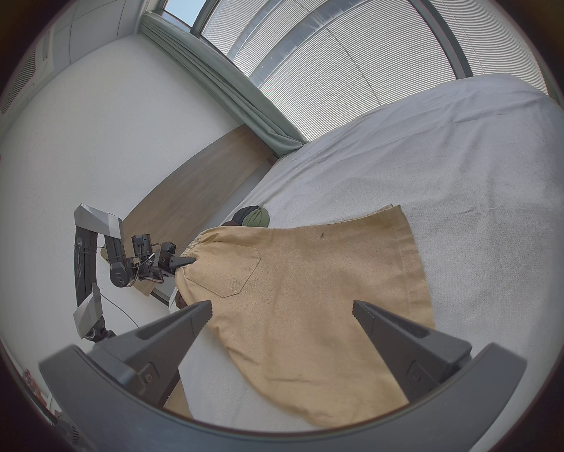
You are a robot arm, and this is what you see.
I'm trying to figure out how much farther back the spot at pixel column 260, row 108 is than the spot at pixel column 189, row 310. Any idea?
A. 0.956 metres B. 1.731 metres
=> A
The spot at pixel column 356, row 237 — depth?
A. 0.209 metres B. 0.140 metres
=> A
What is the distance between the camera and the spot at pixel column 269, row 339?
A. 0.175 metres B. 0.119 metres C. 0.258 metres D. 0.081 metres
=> A
